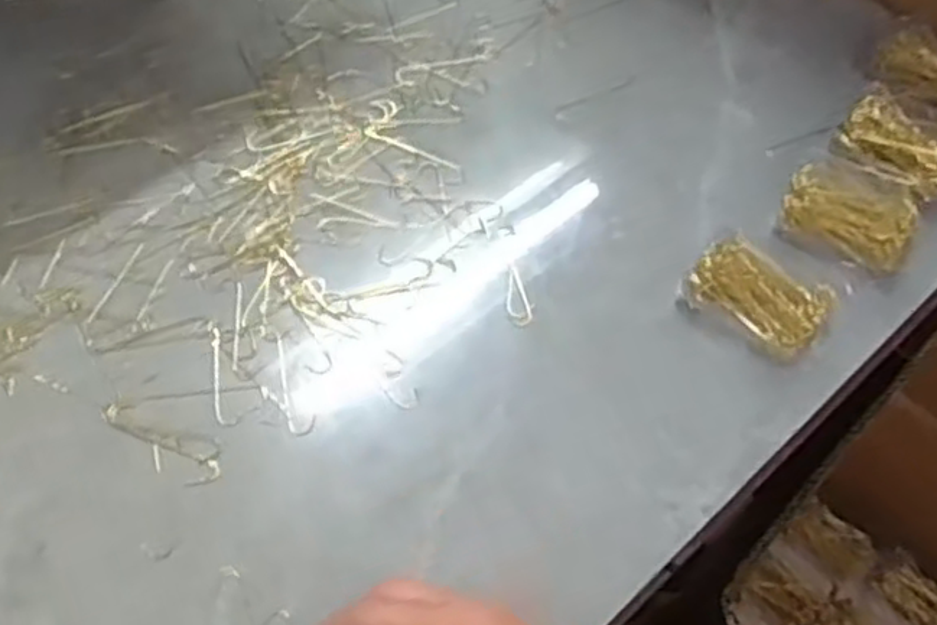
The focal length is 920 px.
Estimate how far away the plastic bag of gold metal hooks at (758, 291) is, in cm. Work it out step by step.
Endpoints: (697, 260), (819, 335)
Real size ≈ 7.6 cm
Size in the image = √((819 − 697)² + (335 − 260)²) = 143 px
Distance = focal length × real size ÷ size in the image = 920 × 7.6 ÷ 143 = 48.9 cm
